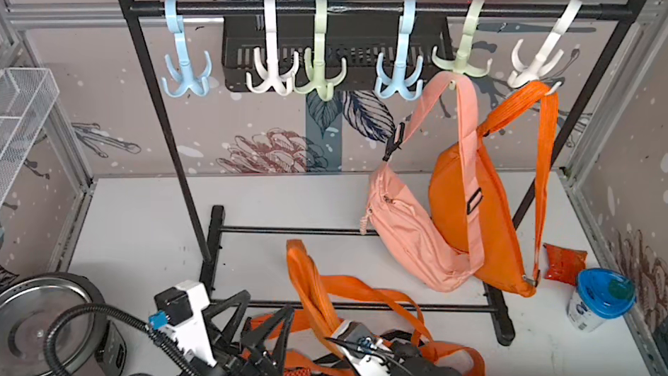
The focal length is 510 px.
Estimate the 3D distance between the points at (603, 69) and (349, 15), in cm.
34.8
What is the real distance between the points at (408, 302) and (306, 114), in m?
0.474
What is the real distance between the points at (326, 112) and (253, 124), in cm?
16.9
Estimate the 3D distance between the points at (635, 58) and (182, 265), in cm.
99.3
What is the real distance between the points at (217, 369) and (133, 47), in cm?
42.2
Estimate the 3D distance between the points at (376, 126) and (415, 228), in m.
0.328
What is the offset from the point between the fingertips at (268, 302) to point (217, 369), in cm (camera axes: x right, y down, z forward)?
-5.2, 6.2, -6.7
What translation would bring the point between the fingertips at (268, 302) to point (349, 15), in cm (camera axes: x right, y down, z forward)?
10.0, -35.3, 0.1
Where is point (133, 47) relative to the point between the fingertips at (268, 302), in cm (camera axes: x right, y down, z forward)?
-17.9, -32.6, 3.9
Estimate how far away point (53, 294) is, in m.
0.800
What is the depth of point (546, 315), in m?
0.991
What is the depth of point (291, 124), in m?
1.181
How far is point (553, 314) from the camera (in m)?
0.993
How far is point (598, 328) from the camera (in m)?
0.959
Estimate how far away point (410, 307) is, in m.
0.966
